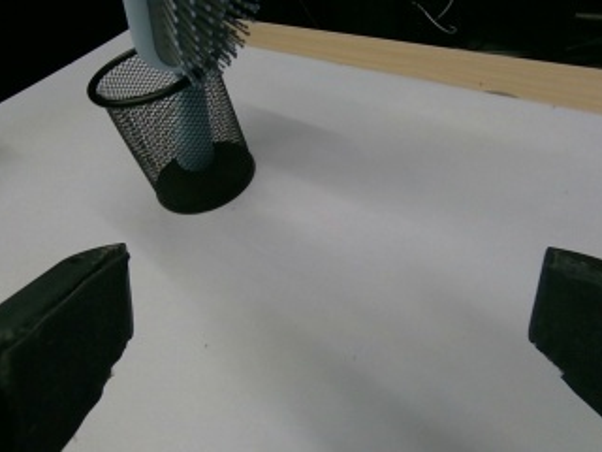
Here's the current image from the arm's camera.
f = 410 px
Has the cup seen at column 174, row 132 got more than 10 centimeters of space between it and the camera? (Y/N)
Y.
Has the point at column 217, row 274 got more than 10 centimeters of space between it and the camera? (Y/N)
Y.
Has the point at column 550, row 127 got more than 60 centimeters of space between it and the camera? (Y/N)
N.
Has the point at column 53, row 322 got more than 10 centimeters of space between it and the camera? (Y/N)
N.
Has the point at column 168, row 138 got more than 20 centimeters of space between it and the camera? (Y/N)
Y.
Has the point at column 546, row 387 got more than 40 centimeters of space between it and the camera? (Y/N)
N.
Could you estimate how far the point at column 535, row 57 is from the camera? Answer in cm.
About 144.2 centimeters.
